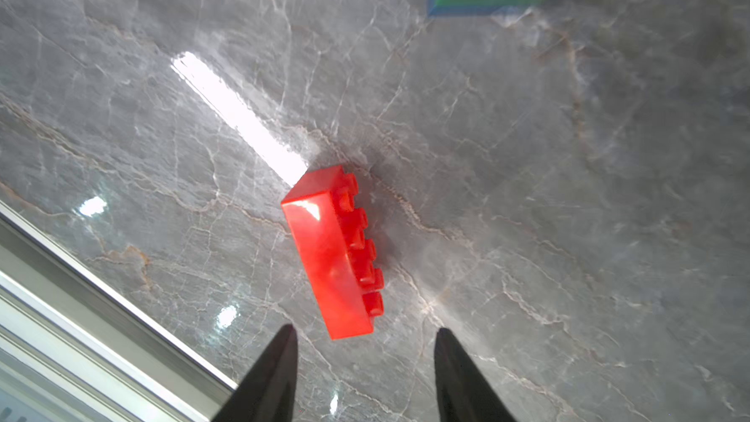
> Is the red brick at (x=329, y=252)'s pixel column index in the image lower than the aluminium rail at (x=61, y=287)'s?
No.
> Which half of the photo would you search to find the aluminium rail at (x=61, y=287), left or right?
Left.
